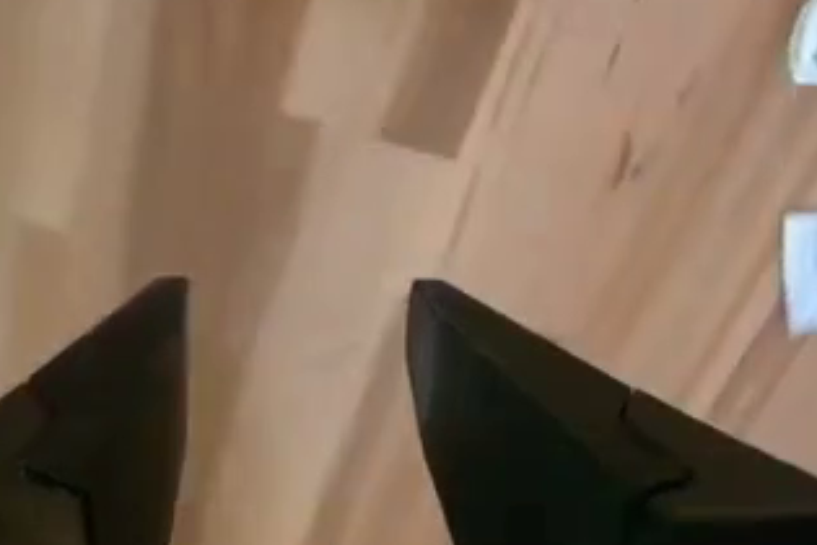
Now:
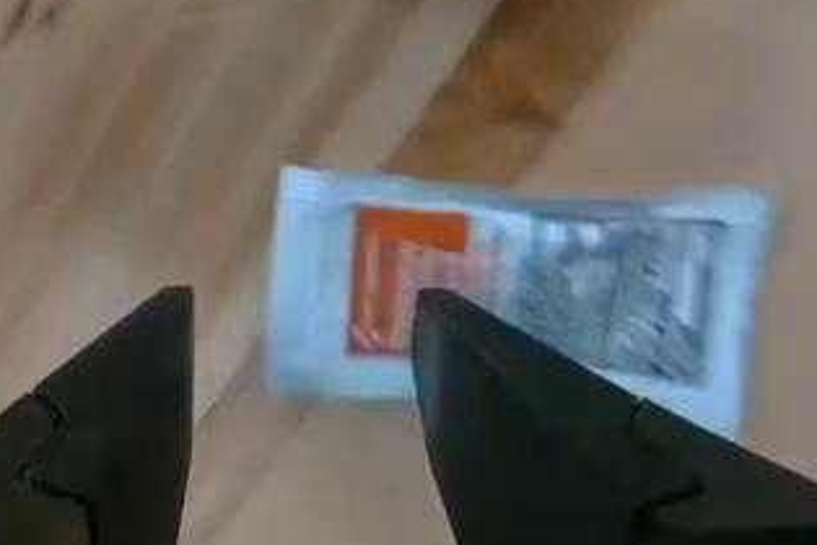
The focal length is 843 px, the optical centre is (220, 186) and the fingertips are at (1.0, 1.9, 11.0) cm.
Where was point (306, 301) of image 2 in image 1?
[807, 279]
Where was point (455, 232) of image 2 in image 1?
out of view
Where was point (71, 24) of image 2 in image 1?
[649, 173]
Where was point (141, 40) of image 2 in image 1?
[689, 174]
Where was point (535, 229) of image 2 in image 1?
out of view
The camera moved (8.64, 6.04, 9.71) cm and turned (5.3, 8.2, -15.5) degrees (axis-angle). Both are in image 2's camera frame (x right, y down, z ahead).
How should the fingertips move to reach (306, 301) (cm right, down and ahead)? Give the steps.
Match in image 1: (807, 279)
Lens distortion: small
Without the rotation = (807, 279) rotated by (-5.3, -8.2, 15.5) degrees = (603, 477)
Parallax in x = 603 - 306 = 297 px
Pixels from centre = 603 - 220 = 383 px
Depth = (focal length * move right - pixels from centre * move ahead) / parallax = (843 * 8.64 - 383 * 9.71) / 297 = (7283.52 - 3718.93) / 297 = 3564.59 / 297 = 12.0 cm
Right of the camera = (x - centre x) * depth / focal length = (306 - 220) * 12.0 / 843 = 1.2 cm
Down from the camera = (y - centre y) * depth / focal length = (301 - 186) * 12.0 / 843 = 1.6 cm
From the fingertips = (right, down, depth) - fingertips = (1.2, 1.6, 12.0) - (1.0, 1.9, 11.0) = (0.2, -0.3, 1.0) cm
If I closed now, would that point be between the fingertips? maybe
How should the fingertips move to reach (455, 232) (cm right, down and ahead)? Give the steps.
Match in image 1: out of view, so can't triangulate
Estimated depth ~ 11.4 cm
Right of the camera = (x - centre x) * depth / focal length = (455 - 220) * 11.4 / 843 = 3.2 cm
Down from the camera = (y - centre y) * depth / focal length = (232 - 186) * 11.4 / 843 = 0.6 cm
From the fingertips = (right, down, depth) - fingertips = (3.2, 0.6, 11.4) - (1.0, 1.9, 11.0) = (2.2, -1.3, 0.4) cm
If I closed now, would that point be between the fingertips? maybe
